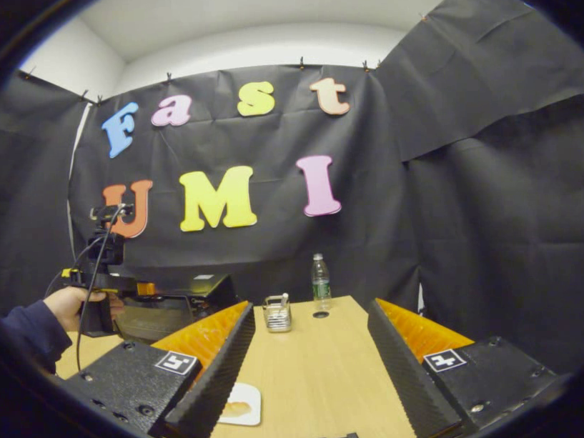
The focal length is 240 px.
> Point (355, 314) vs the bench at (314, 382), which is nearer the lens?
That would be the bench at (314, 382).
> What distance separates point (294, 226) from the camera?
Point (294, 226) sits about 100.9 cm away.
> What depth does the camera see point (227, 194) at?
I'd estimate 102.5 cm.
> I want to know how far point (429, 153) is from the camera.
About 80.5 cm from the camera.
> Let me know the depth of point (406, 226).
It's roughly 97.3 cm from the lens.
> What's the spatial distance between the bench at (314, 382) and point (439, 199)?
Just about 86.1 cm.
